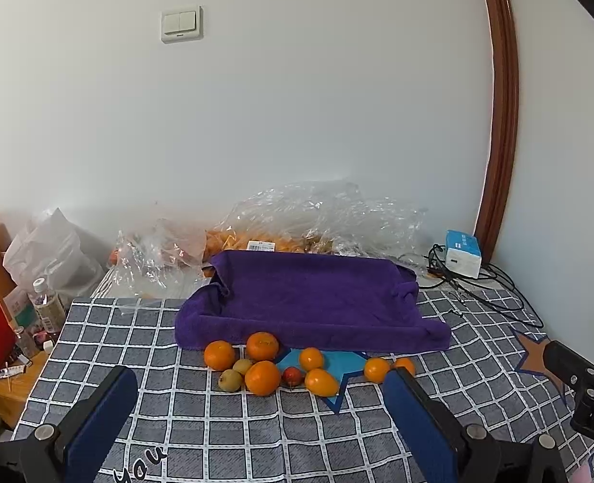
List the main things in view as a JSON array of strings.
["purple cloth", "grey checked tablecloth", "fruits", "clear plastic bags", "white plastic bag", "black cables", "blue and white box", "light switch", "bottles"]
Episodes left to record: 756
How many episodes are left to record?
756 episodes
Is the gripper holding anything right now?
No, the gripper doesn't appear to be holding anything.
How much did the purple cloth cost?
The photo can't show what the purple cloth cost, so I can't tell.
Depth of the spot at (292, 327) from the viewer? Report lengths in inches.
It's 14.7 inches away.
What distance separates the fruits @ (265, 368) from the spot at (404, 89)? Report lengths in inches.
Best guess: 25.8 inches.
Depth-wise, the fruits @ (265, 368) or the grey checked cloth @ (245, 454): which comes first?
It looks like the grey checked cloth is nearer.
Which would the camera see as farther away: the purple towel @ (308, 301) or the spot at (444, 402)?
The purple towel @ (308, 301) is farther.
